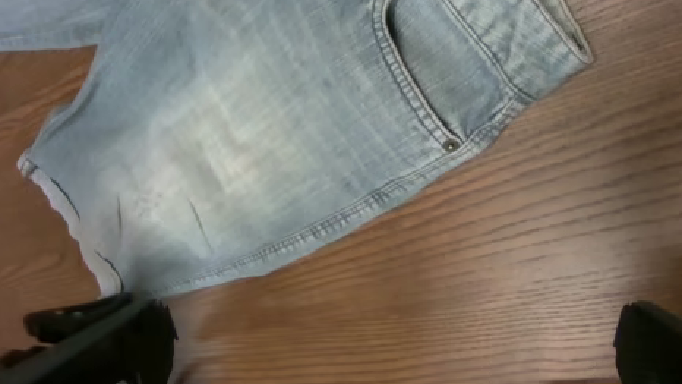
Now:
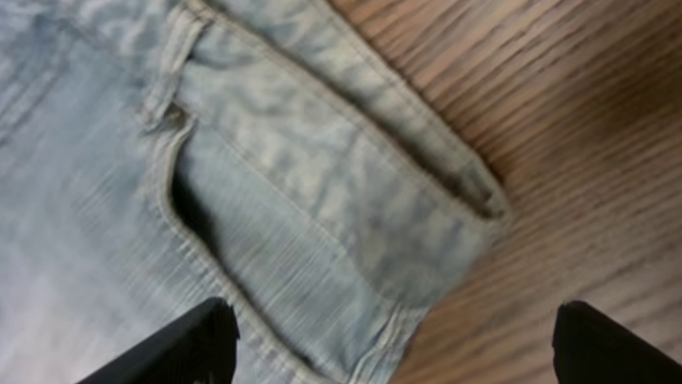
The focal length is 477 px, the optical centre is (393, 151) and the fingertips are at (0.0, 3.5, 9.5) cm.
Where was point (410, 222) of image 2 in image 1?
[543, 47]
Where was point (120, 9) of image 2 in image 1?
out of view
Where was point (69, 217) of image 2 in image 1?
[300, 14]
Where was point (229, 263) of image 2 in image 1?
[407, 62]
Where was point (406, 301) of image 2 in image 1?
[521, 93]
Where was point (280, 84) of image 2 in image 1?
out of view
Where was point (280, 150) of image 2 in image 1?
out of view
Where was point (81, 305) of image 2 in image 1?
[272, 79]
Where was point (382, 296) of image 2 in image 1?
[509, 88]
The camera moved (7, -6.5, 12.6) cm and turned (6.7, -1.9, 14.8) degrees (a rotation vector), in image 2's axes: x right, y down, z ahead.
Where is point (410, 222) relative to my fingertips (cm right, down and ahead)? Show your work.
Same point in image 1: (543, 47)
Lens distortion: small
Corrected for the turn = (543, 47) rotated by (-6.7, 1.9, -14.8) degrees = (533, 67)
Disparity in y = 67 - 222 = -155 px
Pixels from centre = 67 - 151 = -84 px
Depth = (focal length * move down - pixels from centre * move ahead) / disparity = (477 * (-6.5) - (-84) * 12.6) / (-155) = (-3100.5 - (-1058.4)) / (-155) = -2042.1 / (-155) = 13.2 cm
Right of the camera = (x - centre x) * depth / focal length = (410 - 393) * 13.2 / 477 = 0.5 cm
Down from the camera = (y - centre y) * depth / focal length = (222 - 151) * 13.2 / 477 = 2.0 cm
Offset = (right, down, depth) - fingertips = (0.5, 2.0, 13.2) - (0.0, 3.5, 9.5) = (0.5, -1.5, 3.7) cm
Between the fingers? no
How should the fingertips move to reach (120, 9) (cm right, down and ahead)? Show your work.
Same point in image 1: out of view, so can't triangulate
Depth ~ 16.3 cm
Right of the camera = (x - centre x) * depth / focal length = (120 - 393) * 16.3 / 477 = -9.3 cm
Down from the camera = (y - centre y) * depth / focal length = (9 - 151) * 16.3 / 477 = -4.9 cm
Offset = (right, down, depth) - fingertips = (-9.3, -4.9, 16.3) - (0.0, 3.5, 9.5) = (-9.3, -8.4, 6.8) cm
Between the fingers? no
